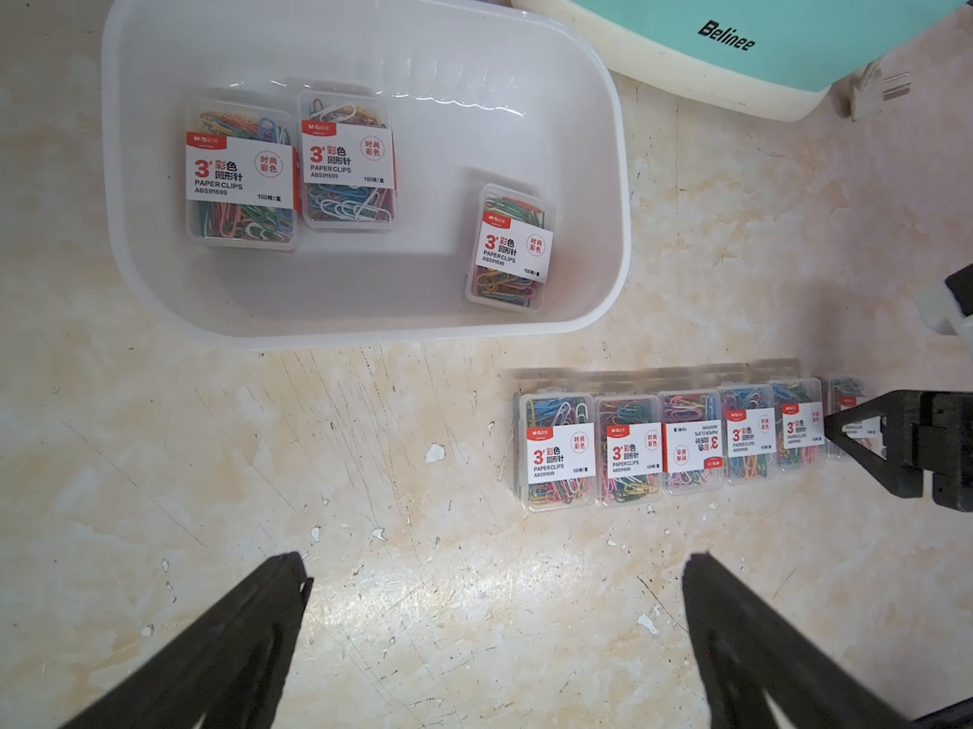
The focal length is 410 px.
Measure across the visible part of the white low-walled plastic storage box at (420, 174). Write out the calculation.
Actual span ≈ 24.3 cm
Endpoints: (105, 174), (625, 174)
Apparent span = 625 - 105 = 520 px
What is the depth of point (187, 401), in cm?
22.2
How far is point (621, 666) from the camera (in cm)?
29.4
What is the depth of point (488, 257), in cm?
24.6
